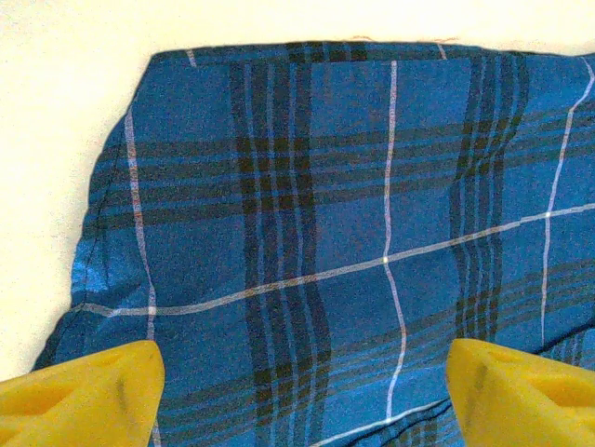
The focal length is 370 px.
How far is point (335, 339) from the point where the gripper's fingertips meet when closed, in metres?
0.100

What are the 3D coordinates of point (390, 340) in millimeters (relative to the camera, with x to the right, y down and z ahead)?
(51, 64, 200)

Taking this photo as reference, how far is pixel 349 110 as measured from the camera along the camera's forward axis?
0.592 feet

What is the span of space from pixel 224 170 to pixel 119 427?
109mm

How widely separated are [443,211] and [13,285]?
0.691 feet

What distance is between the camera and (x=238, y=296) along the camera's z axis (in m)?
0.168

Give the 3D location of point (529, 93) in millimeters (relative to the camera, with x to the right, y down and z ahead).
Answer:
(131, -73, 204)

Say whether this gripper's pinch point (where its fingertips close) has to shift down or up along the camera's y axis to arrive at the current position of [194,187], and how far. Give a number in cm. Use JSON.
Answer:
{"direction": "up", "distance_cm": 5.0}

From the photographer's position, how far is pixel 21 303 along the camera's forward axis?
0.153m

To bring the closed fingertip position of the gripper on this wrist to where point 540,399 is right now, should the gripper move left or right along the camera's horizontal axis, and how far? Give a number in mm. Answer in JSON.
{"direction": "right", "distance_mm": 40}

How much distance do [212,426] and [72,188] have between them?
12.4 cm

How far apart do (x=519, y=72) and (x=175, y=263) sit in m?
0.207

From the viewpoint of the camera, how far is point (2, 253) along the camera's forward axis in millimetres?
148

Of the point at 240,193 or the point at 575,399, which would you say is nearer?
the point at 575,399

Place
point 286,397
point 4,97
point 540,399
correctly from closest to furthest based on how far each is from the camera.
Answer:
1. point 540,399
2. point 4,97
3. point 286,397

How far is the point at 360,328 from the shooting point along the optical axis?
19.3cm

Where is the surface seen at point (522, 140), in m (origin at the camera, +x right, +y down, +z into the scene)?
(0.131, -0.048, 0.211)

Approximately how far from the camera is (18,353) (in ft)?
0.511

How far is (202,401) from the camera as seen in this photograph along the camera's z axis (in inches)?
6.60

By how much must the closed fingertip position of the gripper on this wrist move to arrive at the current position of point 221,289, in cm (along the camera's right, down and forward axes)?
(-3.6, -0.5, 7.2)

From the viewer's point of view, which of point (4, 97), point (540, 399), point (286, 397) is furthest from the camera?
point (286, 397)

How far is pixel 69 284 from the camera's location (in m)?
0.158

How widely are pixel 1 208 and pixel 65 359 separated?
2.65 inches

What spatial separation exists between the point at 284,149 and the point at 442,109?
8.8 centimetres

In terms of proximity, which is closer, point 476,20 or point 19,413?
point 19,413

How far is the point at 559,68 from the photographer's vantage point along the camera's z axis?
20.8 cm

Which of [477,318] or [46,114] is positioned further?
[477,318]
